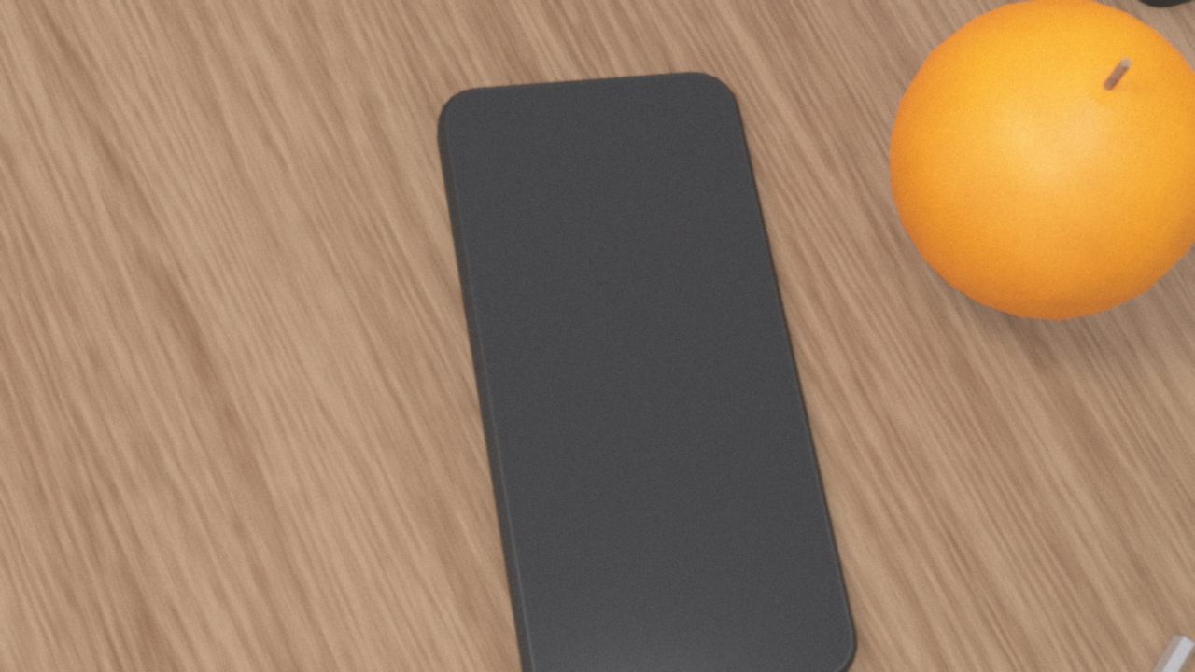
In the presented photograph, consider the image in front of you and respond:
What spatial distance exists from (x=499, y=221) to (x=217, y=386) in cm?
7.7

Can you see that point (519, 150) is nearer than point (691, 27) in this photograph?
Yes

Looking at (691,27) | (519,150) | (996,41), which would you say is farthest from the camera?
(691,27)

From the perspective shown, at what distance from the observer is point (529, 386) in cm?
45.9

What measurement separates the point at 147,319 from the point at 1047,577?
218 millimetres

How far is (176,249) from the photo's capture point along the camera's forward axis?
46.8cm

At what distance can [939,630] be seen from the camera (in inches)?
18.12

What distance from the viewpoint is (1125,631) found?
0.467m

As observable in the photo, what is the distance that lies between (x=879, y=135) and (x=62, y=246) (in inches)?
8.02

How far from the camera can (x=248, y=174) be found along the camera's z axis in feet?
1.568

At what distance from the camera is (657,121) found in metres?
0.491

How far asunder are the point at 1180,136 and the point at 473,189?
163mm

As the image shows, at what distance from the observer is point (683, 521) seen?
45.2cm

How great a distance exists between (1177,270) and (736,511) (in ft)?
0.457

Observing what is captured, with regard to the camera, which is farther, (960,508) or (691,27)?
(691,27)

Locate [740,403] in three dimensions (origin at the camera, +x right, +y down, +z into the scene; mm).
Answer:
(33, 16, 466)

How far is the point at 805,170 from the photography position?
19.77 inches

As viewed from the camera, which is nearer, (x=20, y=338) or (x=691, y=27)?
(x=20, y=338)

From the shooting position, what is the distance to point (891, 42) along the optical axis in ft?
1.709

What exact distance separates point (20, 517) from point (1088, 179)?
0.245m

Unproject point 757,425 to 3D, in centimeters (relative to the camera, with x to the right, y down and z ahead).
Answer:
(3.7, 2.1, 46.4)

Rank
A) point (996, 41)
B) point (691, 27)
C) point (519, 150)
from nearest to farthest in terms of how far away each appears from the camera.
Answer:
point (996, 41) < point (519, 150) < point (691, 27)

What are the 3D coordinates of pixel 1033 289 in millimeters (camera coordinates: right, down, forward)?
(99, -10, 453)
